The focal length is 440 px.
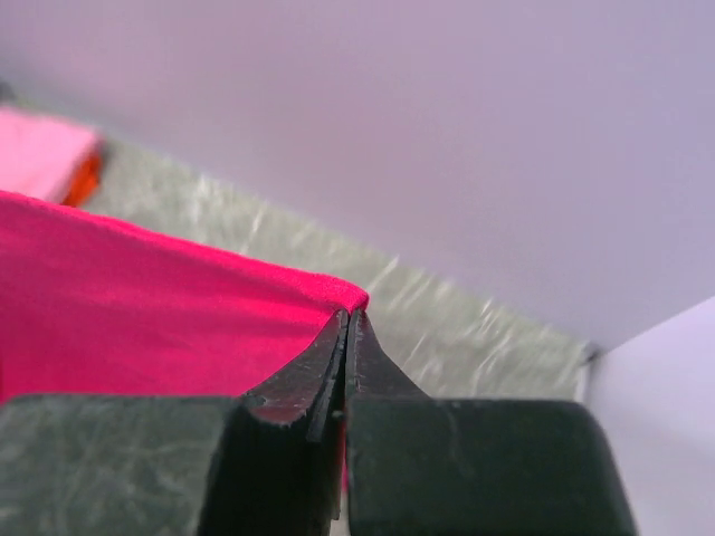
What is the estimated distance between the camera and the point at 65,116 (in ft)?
2.618

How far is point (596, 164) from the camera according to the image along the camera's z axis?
0.439m

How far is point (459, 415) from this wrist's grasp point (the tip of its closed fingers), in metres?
0.117

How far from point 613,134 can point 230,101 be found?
46.7cm

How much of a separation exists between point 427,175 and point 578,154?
178 mm

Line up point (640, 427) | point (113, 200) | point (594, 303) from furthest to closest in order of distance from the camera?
point (113, 200), point (594, 303), point (640, 427)

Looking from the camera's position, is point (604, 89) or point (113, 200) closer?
point (604, 89)

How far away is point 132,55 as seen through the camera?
603mm

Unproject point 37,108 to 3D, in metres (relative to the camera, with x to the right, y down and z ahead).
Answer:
(-0.605, -0.289, 0.800)

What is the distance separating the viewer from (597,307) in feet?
2.027

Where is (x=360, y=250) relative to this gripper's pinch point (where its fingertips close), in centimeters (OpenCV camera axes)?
(-0.4, -4.4, 57.8)

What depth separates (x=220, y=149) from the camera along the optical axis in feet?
2.282

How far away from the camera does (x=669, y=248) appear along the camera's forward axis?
482 millimetres

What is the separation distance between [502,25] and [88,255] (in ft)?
1.181

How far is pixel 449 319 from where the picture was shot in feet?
2.248

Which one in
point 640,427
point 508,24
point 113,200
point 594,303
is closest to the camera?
point 508,24

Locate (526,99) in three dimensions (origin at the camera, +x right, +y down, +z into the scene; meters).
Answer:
(0.153, -0.158, 0.415)

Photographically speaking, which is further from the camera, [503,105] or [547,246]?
[547,246]

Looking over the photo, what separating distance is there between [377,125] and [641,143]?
27.5cm

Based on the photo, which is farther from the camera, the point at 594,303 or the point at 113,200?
the point at 113,200

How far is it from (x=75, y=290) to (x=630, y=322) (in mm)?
651

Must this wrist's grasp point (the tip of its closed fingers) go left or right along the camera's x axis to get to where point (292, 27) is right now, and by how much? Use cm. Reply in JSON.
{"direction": "left", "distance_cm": 7.3}

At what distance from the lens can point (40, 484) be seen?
3.0 centimetres

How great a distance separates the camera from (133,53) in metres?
0.600

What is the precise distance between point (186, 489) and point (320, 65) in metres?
0.517

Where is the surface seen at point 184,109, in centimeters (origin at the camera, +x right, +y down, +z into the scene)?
(-27.1, -23.4, 65.3)

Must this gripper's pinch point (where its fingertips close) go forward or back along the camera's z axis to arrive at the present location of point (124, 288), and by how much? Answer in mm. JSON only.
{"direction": "forward", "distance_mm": 97}
